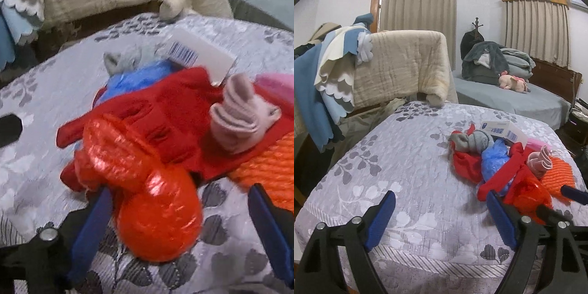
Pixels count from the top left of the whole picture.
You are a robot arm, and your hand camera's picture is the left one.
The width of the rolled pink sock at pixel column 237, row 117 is 1.6 inches.
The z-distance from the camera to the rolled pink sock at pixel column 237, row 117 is 5.6 inches.
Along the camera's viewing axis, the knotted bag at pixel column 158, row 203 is 4.5 inches out.
